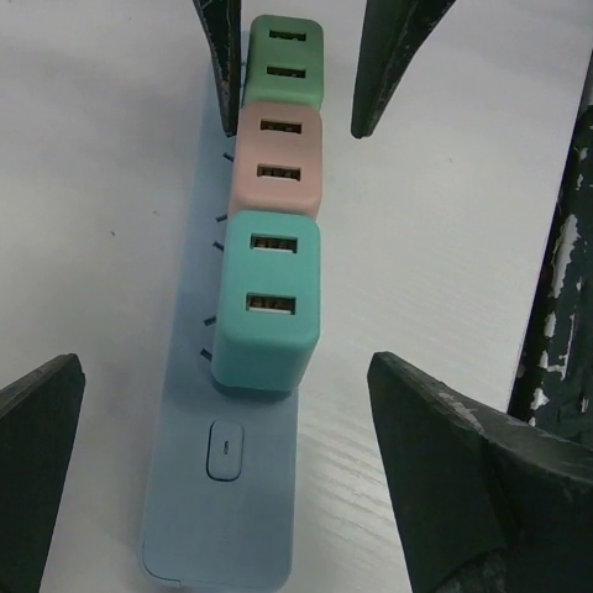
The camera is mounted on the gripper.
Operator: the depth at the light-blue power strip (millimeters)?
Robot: 152 millimetres
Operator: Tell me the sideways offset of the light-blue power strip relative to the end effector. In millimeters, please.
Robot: left: 2 millimetres
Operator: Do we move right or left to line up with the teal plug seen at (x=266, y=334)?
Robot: right
